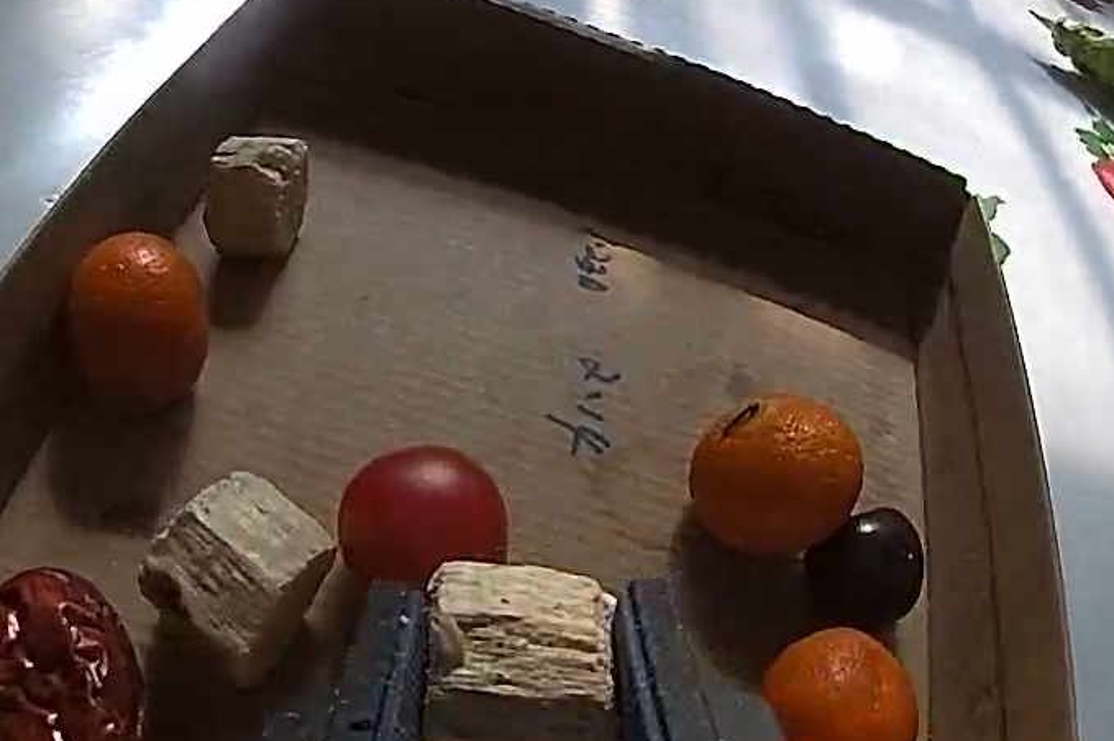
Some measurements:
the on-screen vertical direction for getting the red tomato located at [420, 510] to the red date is down
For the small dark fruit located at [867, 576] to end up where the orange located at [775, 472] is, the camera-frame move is 21 mm to the left, 22 mm up and 4 mm back.
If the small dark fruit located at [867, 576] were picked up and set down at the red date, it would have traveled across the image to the left.
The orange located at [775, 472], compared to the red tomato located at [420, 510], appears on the right side in the image.
